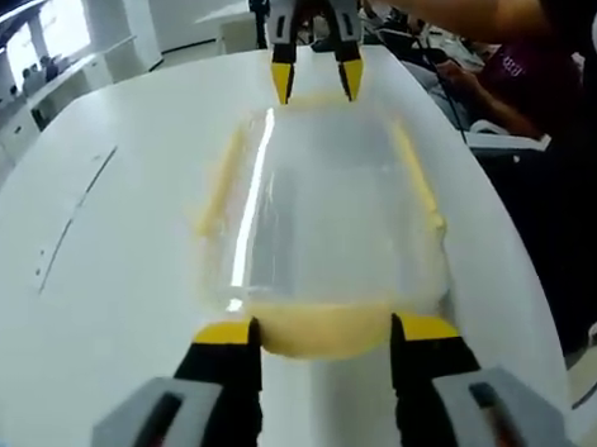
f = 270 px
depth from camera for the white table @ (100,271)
Roughly 23.7 cm from the viewpoint.
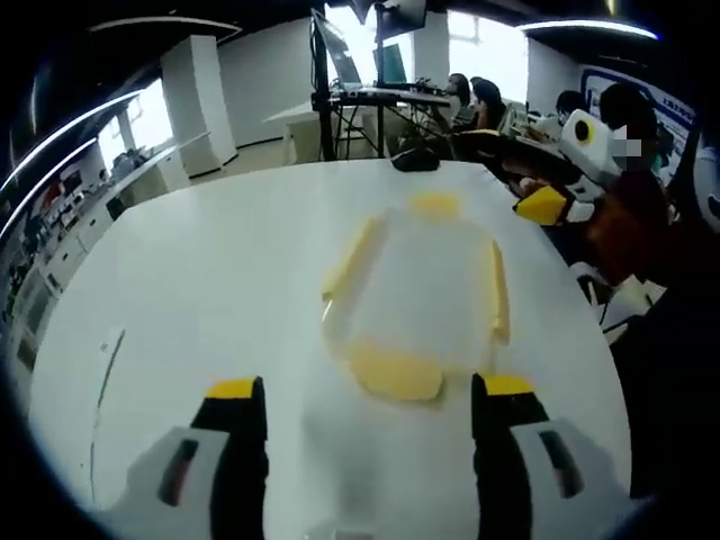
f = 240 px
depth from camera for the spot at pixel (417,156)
Roughly 41.4 cm from the viewpoint.
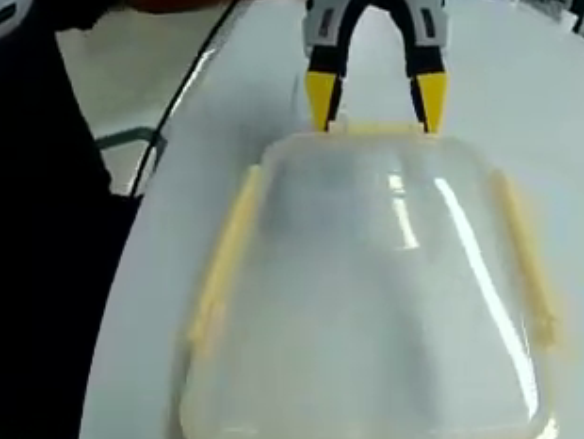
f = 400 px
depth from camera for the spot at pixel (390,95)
Roughly 51.9 cm from the viewpoint.
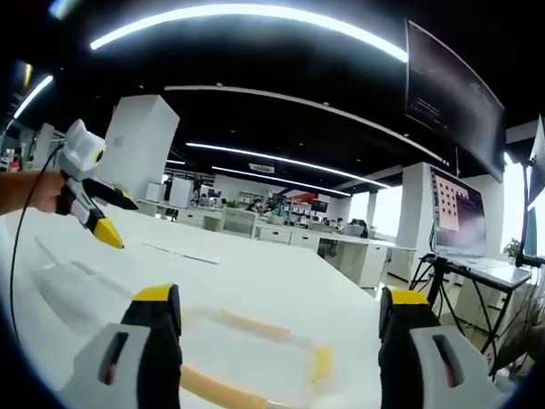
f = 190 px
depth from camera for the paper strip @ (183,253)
Roughly 57.6 cm from the viewpoint.
